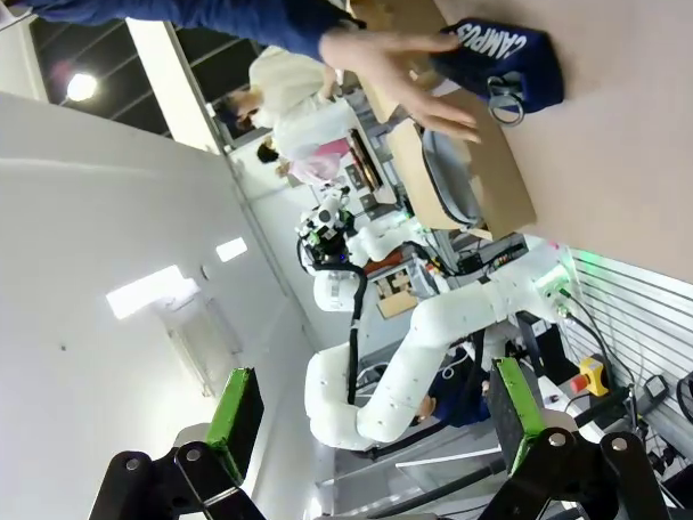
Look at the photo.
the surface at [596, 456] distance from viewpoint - 8.6 centimeters
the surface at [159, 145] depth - 400.1 centimeters
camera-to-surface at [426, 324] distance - 88.2 centimeters
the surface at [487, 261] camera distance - 248.2 centimeters
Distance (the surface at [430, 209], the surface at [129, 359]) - 200.4 centimeters
